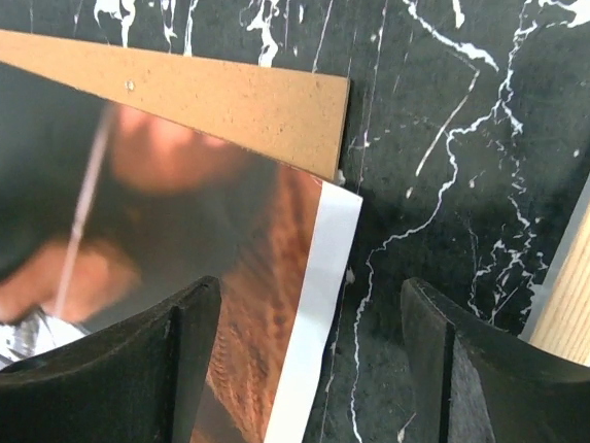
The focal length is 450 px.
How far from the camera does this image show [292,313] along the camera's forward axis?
0.175m

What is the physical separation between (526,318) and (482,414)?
0.079 m

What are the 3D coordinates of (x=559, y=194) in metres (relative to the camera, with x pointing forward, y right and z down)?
(0.125, 0.078, -0.008)

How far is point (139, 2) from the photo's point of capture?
185 millimetres

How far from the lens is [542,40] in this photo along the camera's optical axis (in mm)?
120

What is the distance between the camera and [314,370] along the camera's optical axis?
0.573 ft

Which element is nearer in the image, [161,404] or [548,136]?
[161,404]

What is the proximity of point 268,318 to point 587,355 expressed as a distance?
11.2 centimetres

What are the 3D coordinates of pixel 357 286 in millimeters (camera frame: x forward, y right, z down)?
(163, 23, 24)

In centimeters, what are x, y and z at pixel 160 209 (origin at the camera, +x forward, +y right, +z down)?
(19.8, -5.8, -0.5)

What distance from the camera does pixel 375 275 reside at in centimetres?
15.9

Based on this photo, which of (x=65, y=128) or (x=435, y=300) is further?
(x=65, y=128)

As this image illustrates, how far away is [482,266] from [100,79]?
6.86 inches

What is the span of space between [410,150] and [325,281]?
0.185 feet

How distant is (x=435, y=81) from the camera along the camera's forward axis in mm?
136

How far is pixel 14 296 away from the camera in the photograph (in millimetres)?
267

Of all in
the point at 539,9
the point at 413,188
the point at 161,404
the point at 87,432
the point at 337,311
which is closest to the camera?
the point at 87,432

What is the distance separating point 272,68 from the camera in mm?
160

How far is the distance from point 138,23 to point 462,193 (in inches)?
5.71

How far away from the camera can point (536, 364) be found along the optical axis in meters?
0.071

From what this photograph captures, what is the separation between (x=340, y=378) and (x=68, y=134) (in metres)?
0.166

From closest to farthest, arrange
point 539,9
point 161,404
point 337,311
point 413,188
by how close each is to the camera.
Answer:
point 161,404
point 539,9
point 413,188
point 337,311

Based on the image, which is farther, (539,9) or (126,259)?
(126,259)
